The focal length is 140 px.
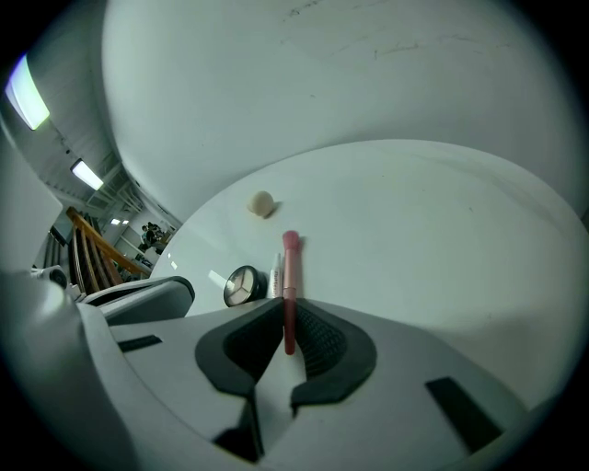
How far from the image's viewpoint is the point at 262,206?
0.216 metres

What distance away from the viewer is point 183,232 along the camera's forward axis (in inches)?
20.82

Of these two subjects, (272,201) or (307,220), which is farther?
(272,201)

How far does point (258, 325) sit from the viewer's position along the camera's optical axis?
0.076 metres

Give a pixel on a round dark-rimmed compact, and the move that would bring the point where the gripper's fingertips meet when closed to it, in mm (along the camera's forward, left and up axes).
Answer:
(244, 285), offset (27, 42, -2)

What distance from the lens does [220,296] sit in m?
0.166

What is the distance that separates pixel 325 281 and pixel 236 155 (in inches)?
21.88

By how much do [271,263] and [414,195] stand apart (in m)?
0.179

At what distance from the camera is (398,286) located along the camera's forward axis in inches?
3.35

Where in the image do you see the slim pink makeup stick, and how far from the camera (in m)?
(290, 276), 0.126 m

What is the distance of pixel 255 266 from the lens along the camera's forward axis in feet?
0.560

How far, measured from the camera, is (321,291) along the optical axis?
113mm

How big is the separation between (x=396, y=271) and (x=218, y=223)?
37.3 cm

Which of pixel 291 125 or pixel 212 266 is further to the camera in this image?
pixel 291 125

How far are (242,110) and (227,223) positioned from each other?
33.7cm

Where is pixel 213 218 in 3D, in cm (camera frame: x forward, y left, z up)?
(39.3, 24.3, 4.1)

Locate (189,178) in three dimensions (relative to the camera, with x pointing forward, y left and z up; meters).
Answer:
(0.791, 0.706, 0.370)

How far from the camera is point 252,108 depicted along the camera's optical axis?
0.306 meters

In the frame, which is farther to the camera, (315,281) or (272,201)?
(272,201)
